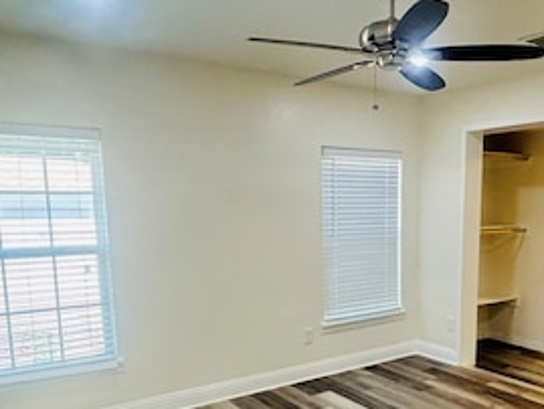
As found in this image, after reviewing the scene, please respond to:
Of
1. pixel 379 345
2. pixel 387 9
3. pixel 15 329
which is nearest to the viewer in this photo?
pixel 387 9

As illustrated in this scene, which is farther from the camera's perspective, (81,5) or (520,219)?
(520,219)

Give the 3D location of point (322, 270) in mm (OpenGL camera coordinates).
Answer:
(469, -597, -4564)

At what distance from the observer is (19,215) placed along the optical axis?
11.5ft

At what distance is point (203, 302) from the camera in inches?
159

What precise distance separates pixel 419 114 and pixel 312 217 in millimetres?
1536

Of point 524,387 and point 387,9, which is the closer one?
point 387,9

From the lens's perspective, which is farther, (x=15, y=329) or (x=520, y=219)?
(x=520, y=219)

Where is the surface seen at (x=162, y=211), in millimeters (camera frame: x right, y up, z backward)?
(-721, -89, -3920)

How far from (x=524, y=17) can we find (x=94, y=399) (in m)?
3.58

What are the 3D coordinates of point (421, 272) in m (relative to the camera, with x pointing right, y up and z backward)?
(1.51, -0.69, -5.05)

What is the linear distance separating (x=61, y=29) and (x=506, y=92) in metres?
3.14

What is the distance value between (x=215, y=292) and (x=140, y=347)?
2.15 ft

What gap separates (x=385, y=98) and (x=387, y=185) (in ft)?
2.54

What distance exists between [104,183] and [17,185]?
48 centimetres

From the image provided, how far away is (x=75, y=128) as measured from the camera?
3679 millimetres

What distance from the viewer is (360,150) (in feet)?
15.6

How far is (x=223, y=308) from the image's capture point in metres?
4.12

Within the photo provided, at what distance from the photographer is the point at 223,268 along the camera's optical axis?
13.5 feet

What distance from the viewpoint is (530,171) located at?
523 cm

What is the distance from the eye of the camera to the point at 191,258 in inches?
158

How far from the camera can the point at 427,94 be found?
491 cm

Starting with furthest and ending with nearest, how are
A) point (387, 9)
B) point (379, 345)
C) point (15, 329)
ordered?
point (379, 345)
point (15, 329)
point (387, 9)
